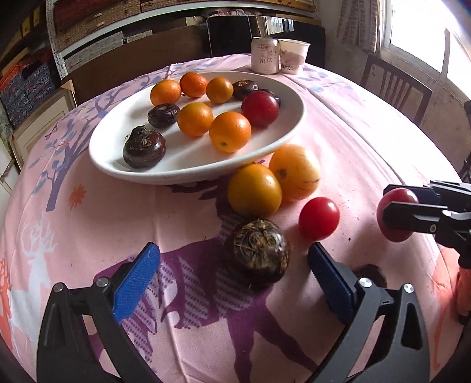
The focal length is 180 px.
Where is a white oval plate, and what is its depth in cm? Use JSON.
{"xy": [282, 139], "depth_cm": 12.4}
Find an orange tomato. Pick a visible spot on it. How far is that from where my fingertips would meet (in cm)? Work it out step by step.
Where the fingertips would meet: at (232, 241), depth ≈ 13.1 cm
Orange tomato: at (255, 190), depth ≈ 11.0 cm
Ahead = object depth - fingertip depth = 11.0 - 13.1 = -2.1 cm
Right of the fingertips ≈ 1.4 cm
Down from the fingertips ≈ -3.7 cm
Distance = sqrt(ahead^2 + right^2 + down^2) = sqrt((-2.1)^2 + 1.4^2 + (-3.7)^2) = 4.5 cm
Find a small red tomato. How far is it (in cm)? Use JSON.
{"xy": [319, 218], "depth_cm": 10.4}
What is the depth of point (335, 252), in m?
0.110
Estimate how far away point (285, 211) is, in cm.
13.4
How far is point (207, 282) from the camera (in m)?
0.105
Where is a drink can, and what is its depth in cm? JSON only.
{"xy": [264, 55], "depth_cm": 30.0}
